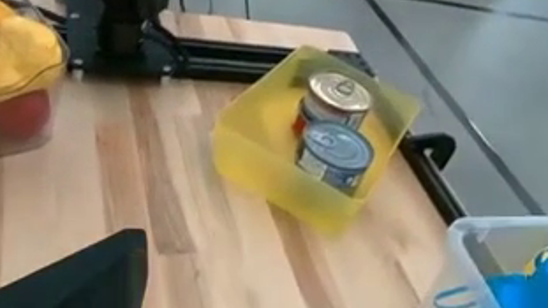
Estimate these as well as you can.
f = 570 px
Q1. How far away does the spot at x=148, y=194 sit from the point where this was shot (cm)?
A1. I'd say 60.3 cm.

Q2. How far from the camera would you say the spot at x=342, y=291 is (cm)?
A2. The camera is 57.7 cm from the spot at x=342, y=291.

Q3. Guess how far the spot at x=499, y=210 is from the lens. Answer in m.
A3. Its depth is about 2.240 m.

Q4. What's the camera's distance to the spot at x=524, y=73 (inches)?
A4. I'd say 131.6 in.

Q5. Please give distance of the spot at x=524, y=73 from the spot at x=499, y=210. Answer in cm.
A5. The distance is about 143.8 cm.

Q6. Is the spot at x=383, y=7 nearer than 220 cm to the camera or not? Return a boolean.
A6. False

